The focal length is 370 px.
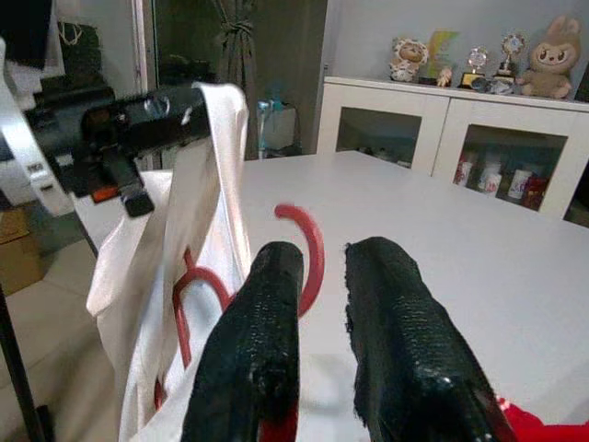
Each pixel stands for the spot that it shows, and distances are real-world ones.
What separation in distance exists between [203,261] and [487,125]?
1.057 m

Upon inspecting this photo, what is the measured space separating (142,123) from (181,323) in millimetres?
147

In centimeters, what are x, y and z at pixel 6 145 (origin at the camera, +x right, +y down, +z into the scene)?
(-13.6, -3.3, 17.5)

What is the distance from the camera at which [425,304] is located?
0.068 m

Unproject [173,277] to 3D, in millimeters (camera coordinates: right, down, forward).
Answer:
(-90, 45, 274)

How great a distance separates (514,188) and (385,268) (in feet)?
4.219

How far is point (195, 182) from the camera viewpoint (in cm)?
25.2

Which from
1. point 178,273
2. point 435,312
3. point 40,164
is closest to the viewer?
point 435,312

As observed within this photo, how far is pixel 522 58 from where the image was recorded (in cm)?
130.7

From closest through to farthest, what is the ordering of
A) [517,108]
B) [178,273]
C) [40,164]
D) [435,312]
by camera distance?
1. [435,312]
2. [40,164]
3. [178,273]
4. [517,108]

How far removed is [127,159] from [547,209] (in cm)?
121.4

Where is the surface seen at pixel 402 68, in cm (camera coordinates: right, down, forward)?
(40.0, -54.9, 138.1)

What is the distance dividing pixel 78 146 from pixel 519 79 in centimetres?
148.0

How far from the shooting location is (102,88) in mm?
200

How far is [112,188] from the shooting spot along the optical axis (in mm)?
214

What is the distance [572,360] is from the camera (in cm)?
34.3

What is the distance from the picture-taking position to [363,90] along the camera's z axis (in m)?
1.175

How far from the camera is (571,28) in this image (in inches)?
47.41

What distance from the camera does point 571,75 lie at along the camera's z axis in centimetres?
125.9

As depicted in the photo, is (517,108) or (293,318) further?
(517,108)

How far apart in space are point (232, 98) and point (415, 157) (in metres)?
1.047

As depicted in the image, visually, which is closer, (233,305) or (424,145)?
(233,305)
